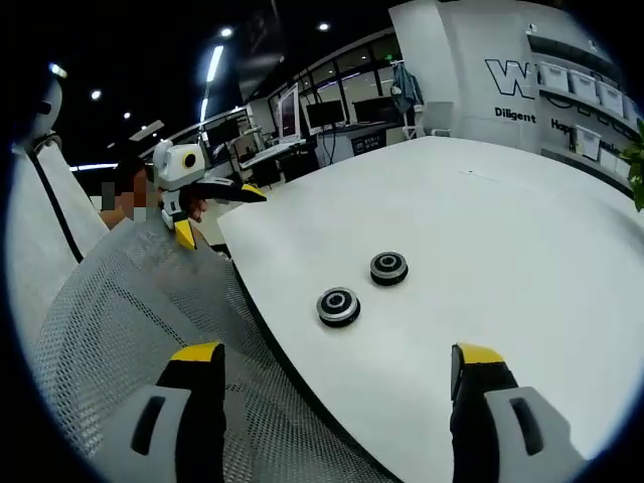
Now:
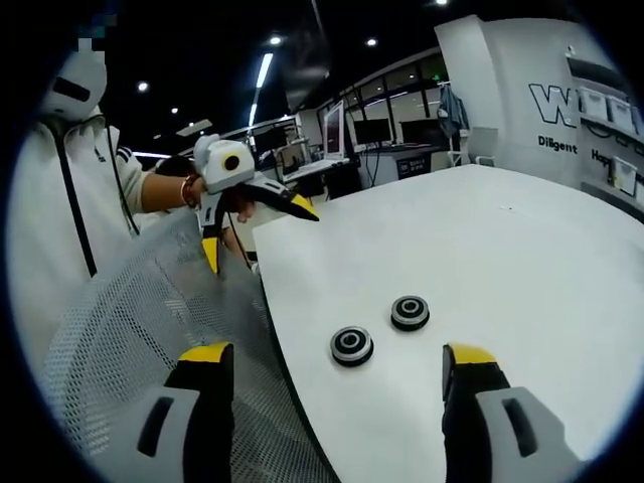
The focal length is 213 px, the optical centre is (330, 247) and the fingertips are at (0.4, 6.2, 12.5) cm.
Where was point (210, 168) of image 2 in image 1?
[171, 167]
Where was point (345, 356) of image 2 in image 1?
[333, 317]
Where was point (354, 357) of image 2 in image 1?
[342, 317]
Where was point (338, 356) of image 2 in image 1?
[325, 317]
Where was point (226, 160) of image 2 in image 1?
[186, 158]
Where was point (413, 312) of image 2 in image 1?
[391, 266]
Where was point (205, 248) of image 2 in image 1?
[179, 229]
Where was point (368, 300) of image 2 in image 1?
[345, 261]
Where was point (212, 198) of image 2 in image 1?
[173, 194]
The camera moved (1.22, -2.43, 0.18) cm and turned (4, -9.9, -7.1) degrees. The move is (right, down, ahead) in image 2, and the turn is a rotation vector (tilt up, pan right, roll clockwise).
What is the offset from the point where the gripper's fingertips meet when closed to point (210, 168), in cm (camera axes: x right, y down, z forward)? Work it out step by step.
Match in image 1: (171, 167)
Lens distortion: too large to triangulate
Depth ≈ 23.8 cm
Right of the camera ≈ -15.9 cm
Down from the camera ≈ -10.5 cm
Offset = (right, down, depth) - fingertips = (-15.9, -10.5, 23.8) - (0.4, 6.2, 12.5) = (-16.3, -16.7, 11.3) cm
Between the fingers? no
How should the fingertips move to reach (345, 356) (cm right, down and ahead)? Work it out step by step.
Match in image 1: (333, 317)
Lens distortion: too large to triangulate
Depth ≈ 18.6 cm
Right of the camera ≈ 1.5 cm
Down from the camera ≈ 10.5 cm
Offset = (right, down, depth) - fingertips = (1.5, 10.5, 18.6) - (0.4, 6.2, 12.5) = (1.1, 4.3, 6.1) cm
Between the fingers? no
